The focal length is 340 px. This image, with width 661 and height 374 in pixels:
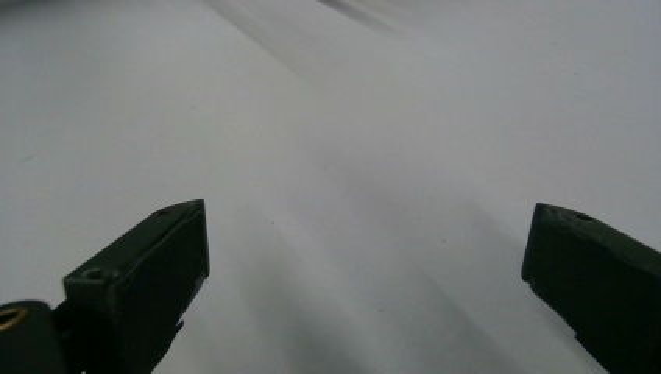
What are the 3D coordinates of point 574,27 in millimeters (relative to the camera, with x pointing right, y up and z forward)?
(153, 100, 210)

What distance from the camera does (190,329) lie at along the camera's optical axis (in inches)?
4.79

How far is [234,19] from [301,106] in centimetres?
11.4

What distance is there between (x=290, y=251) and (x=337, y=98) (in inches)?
3.65

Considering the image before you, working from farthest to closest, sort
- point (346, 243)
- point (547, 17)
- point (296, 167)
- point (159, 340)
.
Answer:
1. point (547, 17)
2. point (296, 167)
3. point (346, 243)
4. point (159, 340)

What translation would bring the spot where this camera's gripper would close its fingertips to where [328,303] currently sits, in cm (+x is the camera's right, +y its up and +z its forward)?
(-0.9, -3.6, 1.1)

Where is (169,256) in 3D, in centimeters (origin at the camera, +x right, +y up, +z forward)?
(-3.2, -1.4, 6.6)

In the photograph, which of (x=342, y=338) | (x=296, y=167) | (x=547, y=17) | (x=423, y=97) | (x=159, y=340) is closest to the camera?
(x=159, y=340)

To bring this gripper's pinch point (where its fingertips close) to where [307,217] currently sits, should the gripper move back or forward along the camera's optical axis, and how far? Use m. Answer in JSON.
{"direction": "forward", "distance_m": 0.033}

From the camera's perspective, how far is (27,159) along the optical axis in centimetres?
17.9

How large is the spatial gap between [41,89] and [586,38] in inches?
13.43

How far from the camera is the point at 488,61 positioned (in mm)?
197

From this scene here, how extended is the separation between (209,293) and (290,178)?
0.06 metres

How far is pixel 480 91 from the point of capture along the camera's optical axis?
0.18 metres

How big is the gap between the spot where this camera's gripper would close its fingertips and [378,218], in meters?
0.03

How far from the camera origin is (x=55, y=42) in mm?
249

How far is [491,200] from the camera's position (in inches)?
5.61

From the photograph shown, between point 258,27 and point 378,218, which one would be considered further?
point 258,27

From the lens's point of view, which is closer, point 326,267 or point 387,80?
point 326,267

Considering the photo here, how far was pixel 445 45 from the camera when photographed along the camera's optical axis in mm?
209

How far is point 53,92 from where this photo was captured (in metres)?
0.21

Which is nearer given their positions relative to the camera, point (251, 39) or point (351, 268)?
point (351, 268)

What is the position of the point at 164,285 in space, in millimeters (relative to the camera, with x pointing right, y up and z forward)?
(-32, -19, 66)

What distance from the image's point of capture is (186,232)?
72mm

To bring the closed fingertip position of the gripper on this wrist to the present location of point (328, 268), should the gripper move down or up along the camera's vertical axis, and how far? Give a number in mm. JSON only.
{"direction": "down", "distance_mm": 25}

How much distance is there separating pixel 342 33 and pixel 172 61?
0.374ft

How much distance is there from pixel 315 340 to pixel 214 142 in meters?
0.11
